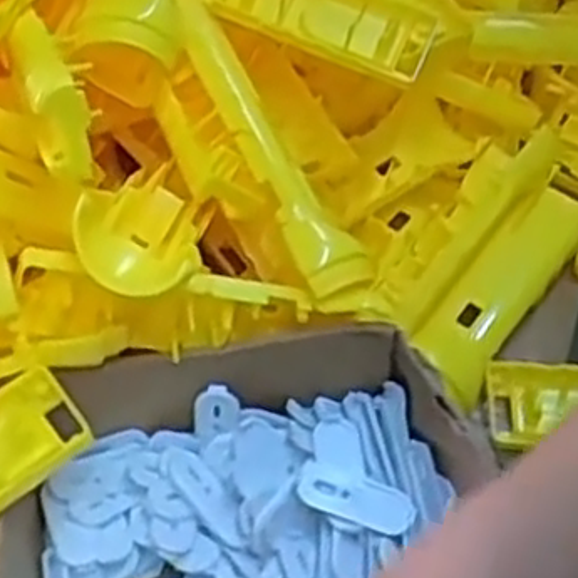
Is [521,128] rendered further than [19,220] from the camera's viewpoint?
Yes

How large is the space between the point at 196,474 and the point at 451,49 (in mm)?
256

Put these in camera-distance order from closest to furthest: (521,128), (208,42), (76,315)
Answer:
(76,315) < (208,42) < (521,128)

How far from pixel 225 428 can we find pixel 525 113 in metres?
0.257

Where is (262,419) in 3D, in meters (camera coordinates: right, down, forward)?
(-0.012, 0.058, 0.473)

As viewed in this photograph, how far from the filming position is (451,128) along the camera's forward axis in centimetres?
60.9

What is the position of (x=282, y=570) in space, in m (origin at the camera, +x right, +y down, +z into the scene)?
(-0.003, 0.116, 0.447)

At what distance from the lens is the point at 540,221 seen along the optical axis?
22.05 inches

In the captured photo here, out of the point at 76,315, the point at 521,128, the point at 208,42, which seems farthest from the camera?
the point at 521,128

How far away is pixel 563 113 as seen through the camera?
61.3 cm

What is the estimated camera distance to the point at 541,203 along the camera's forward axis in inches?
22.29

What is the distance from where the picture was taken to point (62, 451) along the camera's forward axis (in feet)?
1.335

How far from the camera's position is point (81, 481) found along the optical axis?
46.4 centimetres

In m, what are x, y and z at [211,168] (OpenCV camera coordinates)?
(-0.035, -0.054, 0.470)

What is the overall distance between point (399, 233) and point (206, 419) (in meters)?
0.168

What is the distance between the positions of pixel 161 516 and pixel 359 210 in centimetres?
19.6

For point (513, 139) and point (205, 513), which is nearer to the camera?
point (205, 513)

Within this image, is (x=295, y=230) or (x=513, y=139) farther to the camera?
(x=513, y=139)

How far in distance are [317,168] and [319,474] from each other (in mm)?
168

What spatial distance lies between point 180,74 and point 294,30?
6.0 cm

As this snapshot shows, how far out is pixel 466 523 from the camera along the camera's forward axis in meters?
0.299

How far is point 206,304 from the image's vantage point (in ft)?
1.457

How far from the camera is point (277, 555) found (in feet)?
1.474
